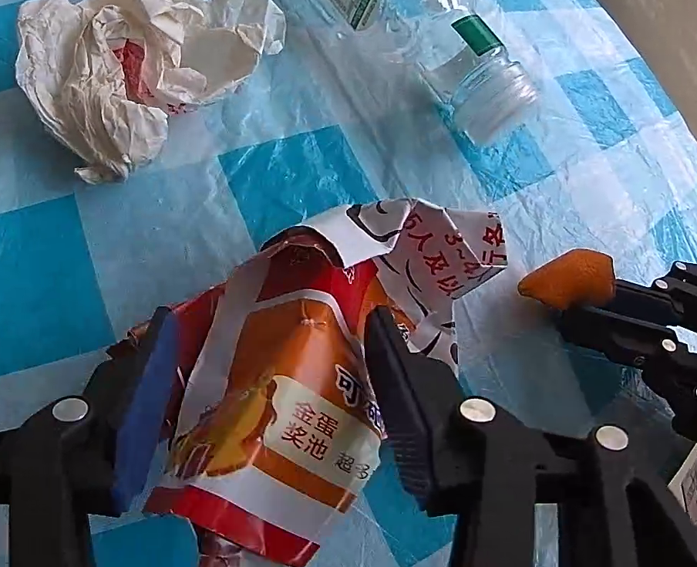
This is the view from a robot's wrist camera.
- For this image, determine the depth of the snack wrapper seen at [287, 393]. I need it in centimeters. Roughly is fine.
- ~10 centimeters
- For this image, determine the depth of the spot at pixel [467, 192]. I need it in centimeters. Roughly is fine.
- ~21 centimeters
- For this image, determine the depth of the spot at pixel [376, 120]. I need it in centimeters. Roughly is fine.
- ~20 centimeters
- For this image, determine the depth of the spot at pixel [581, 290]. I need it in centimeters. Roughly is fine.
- ~18 centimeters
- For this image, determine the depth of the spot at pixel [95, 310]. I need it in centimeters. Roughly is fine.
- ~14 centimeters
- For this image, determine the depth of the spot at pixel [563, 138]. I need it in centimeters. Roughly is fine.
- ~25 centimeters
